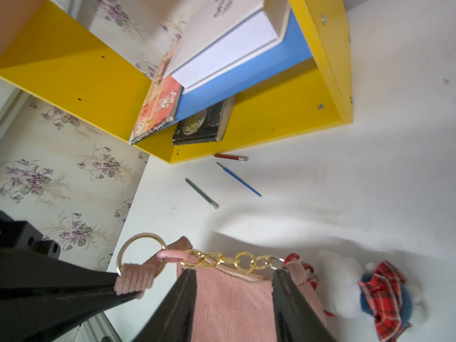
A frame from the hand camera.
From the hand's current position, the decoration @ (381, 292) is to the right.
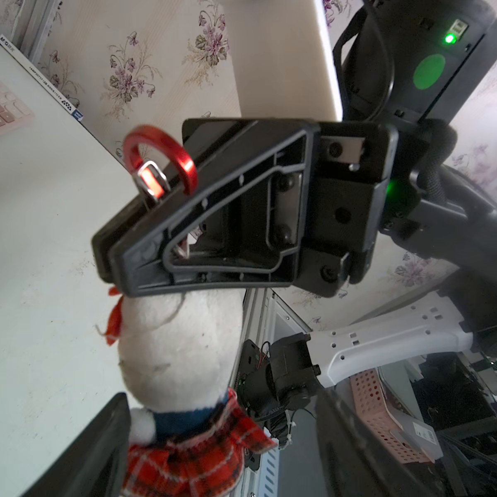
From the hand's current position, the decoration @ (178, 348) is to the left.
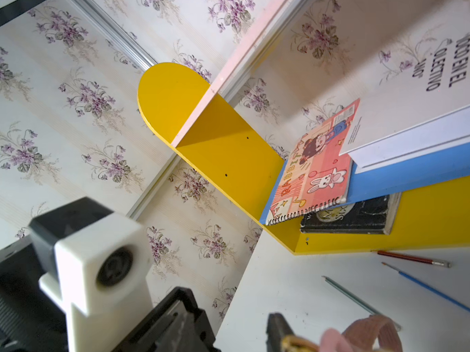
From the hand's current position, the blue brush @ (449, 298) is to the right.
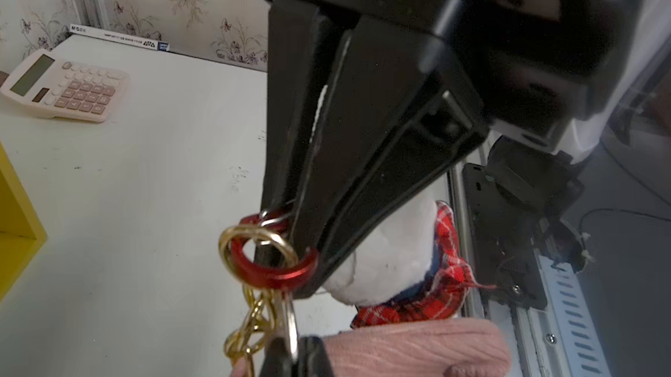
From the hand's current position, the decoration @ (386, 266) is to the right.
